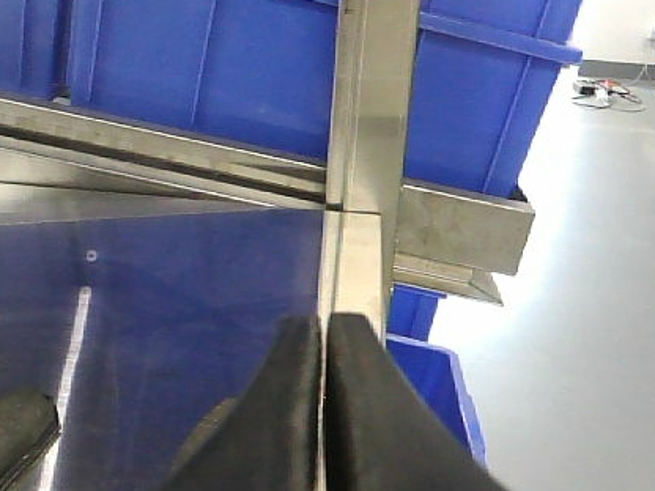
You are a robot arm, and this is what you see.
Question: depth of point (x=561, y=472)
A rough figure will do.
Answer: 1.75 meters

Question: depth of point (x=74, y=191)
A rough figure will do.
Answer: 0.67 meters

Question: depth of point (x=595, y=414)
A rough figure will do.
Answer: 1.95 meters

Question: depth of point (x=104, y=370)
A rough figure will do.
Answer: 0.43 meters

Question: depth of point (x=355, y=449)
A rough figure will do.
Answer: 0.09 meters

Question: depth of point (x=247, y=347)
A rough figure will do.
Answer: 0.46 meters

